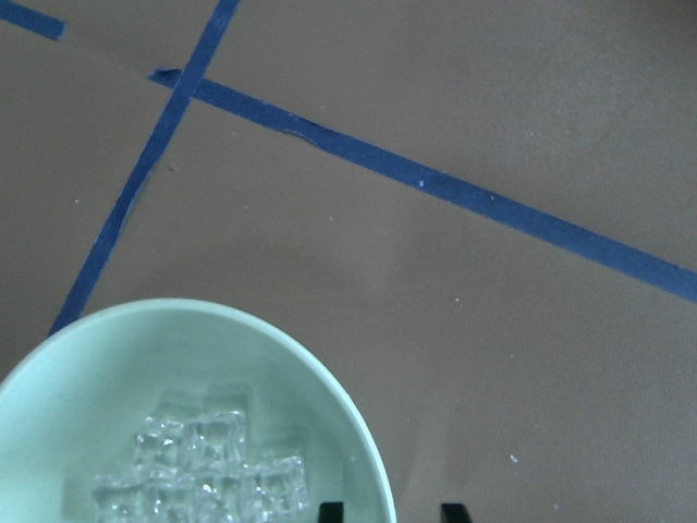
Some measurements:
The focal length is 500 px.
### Give me the depth of the spot at pixel (x=504, y=483).
17.9 cm

### Which is at less depth: the spot at pixel (x=80, y=50) or the spot at pixel (x=445, y=450)?
the spot at pixel (x=445, y=450)

### How far is the spot at pixel (x=549, y=223) from me, looking through this camera?
19.0 cm

### Which object lies further away from the lens, the spot at pixel (x=7, y=314) or the spot at pixel (x=626, y=284)?
the spot at pixel (x=7, y=314)

### Measure the straight-line distance from the spot at pixel (x=80, y=50) to the spot at pixel (x=549, y=223).
22.1 cm

### From the camera, how far is the spot at pixel (x=280, y=205)?
20.7 cm

